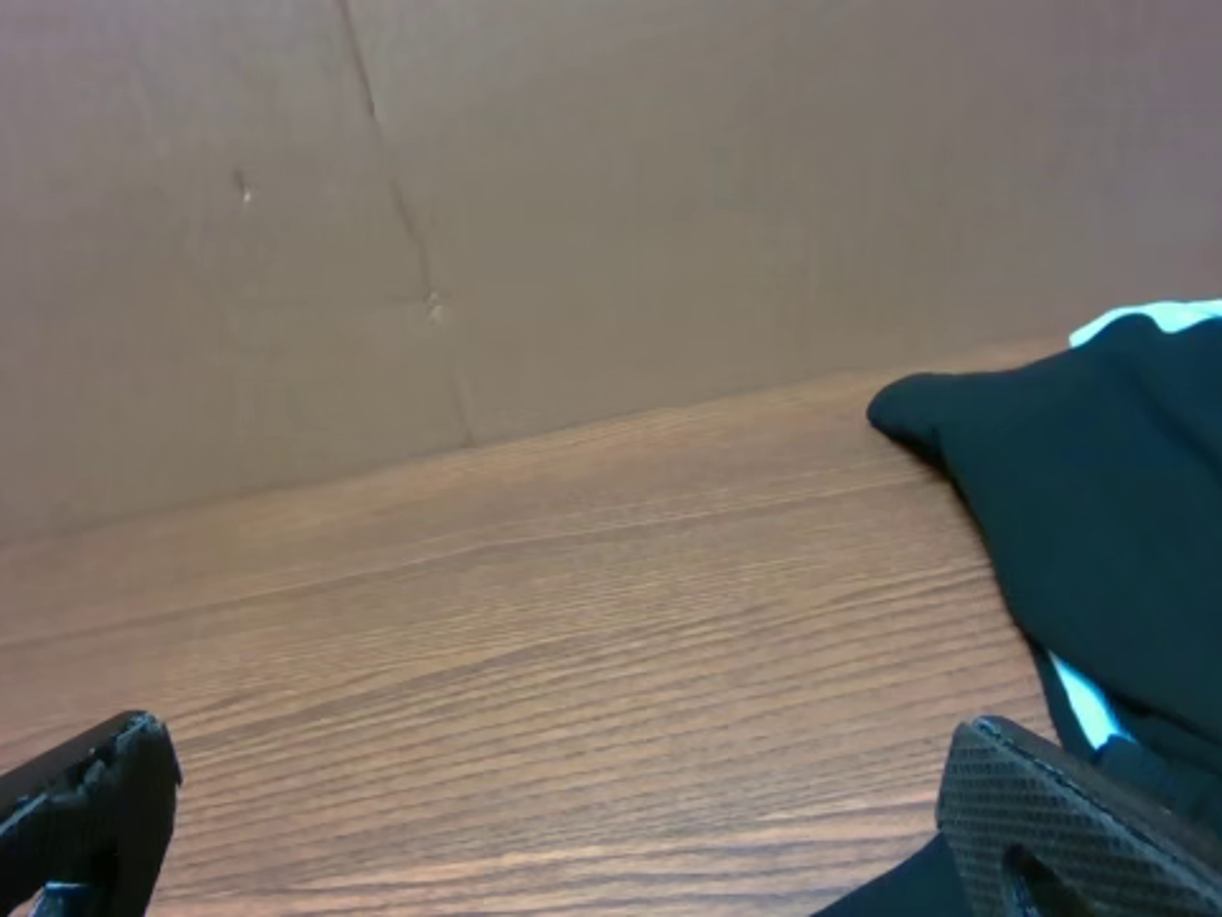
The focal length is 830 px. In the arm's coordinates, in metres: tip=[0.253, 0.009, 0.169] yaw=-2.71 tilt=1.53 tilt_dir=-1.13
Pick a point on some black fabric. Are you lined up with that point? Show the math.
Black fabric: pixel (1157, 459)
Spot straight below the gripper: below the picture
Error right in the picture ≈ 0.249 m
Error up in the picture ≈ 0.276 m
Picture right, in the arm's axes = (cos(yaw), sin(yaw)) = (cos(-2.71), sin(-2.71)) = (-0.908, -0.418)
Picture up, in the arm's axes = (-sin(yaw), cos(yaw)) = (0.418, -0.908)
Move = error right × picture right + error up × picture up = 0.249 × (-0.908, -0.418) + 0.276 × (0.418, -0.908) = (-0.111, -0.355) m
New position = tip + move = (0.253, 0.009) + (-0.111, -0.355) = (0.142, -0.346) m
Distance to move = √((-0.111)² + (-0.355)²) = 0.372 m
Lined up (within 0.02 m)? 0.372 ≥ 0.02, so no
